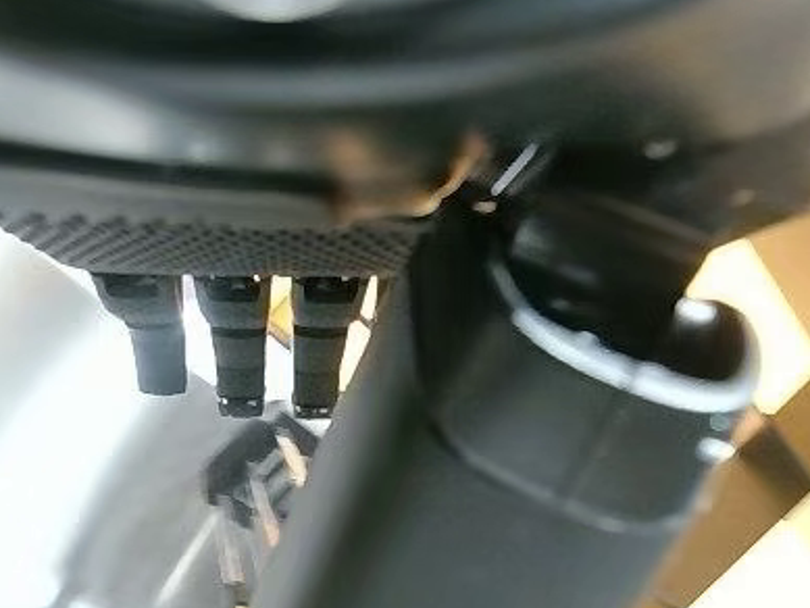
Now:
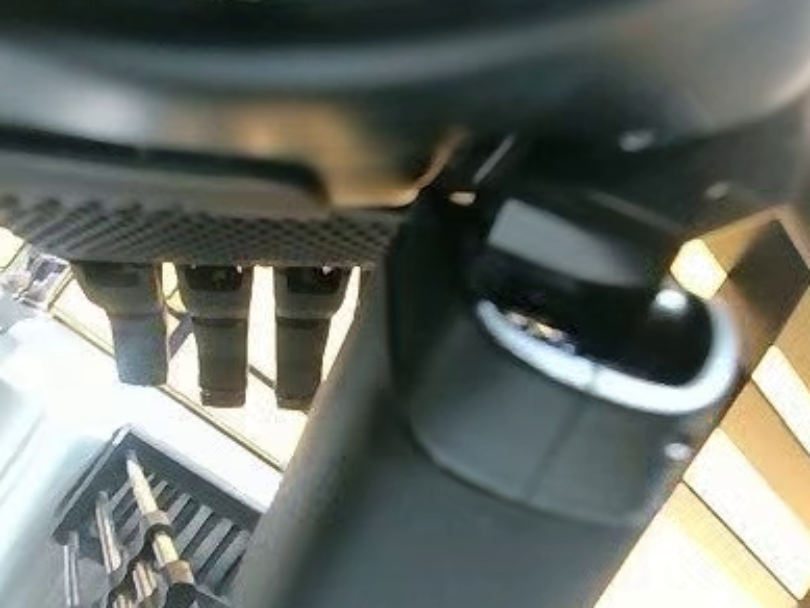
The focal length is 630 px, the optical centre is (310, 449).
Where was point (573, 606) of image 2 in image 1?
on the gripper
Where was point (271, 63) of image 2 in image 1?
moved
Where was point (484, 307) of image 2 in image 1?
moved
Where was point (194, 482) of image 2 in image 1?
hidden
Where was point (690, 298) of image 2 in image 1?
on the gripper
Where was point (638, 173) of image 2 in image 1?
on the gripper
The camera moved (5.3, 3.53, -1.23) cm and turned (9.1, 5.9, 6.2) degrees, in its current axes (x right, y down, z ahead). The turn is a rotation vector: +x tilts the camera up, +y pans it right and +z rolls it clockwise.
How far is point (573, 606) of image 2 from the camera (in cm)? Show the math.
In image 1: it moves with the camera, so can't triangulate
Depth ≈ 6.3 cm
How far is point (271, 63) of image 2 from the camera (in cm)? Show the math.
In image 1: it moved, so can't triangulate
Depth ≈ 4.5 cm
